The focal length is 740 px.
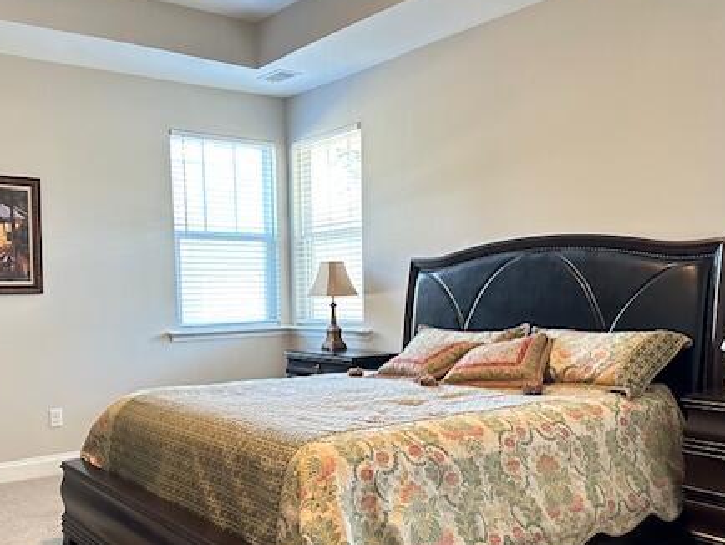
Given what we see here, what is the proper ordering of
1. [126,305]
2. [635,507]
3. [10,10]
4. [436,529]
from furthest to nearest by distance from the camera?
[126,305] > [10,10] > [635,507] > [436,529]

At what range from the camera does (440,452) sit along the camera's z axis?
7.47 feet

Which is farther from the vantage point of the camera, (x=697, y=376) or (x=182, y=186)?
(x=182, y=186)

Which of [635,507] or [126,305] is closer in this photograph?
[635,507]

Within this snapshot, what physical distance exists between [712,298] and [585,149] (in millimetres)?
1046

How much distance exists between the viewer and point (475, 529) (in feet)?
7.38

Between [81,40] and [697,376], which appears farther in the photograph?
[81,40]

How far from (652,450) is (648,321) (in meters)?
0.72

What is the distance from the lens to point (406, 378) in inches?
147

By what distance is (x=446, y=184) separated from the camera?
15.3 feet

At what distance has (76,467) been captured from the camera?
3.25m

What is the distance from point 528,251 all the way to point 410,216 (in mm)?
1075

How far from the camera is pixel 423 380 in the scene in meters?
3.51

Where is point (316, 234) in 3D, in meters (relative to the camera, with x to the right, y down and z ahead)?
(-0.36, -0.29, 5.78)

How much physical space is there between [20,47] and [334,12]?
194cm

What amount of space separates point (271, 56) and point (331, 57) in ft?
1.35

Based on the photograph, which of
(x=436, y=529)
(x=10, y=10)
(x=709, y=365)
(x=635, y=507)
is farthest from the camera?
(x=10, y=10)

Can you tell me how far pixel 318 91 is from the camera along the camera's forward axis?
572 cm

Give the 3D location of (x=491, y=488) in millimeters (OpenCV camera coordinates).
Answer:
(419, 700, 2358)

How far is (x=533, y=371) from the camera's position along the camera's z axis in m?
3.30

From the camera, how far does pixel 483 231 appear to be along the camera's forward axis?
14.5 ft

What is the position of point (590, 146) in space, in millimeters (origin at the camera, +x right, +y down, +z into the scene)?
(1172, -644, 3885)

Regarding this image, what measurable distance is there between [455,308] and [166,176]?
2.39 metres
